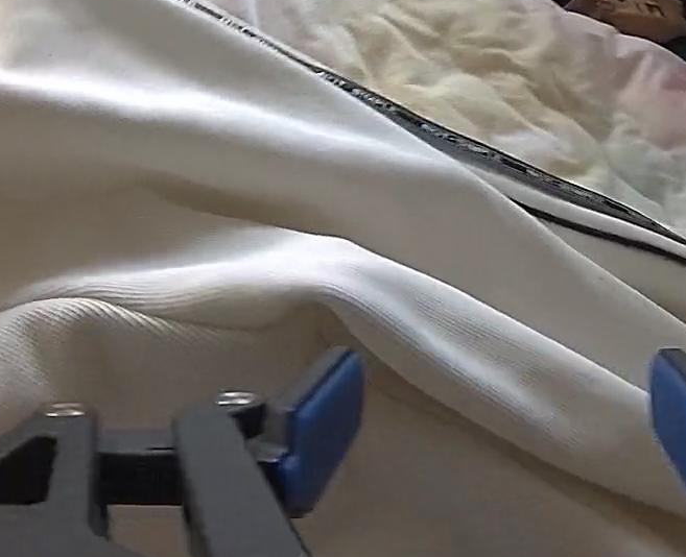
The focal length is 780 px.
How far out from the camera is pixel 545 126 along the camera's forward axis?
0.454m

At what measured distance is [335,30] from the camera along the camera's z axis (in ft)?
1.412

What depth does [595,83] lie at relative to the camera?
50.7 centimetres

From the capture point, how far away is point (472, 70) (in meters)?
0.467

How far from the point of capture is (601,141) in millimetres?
473
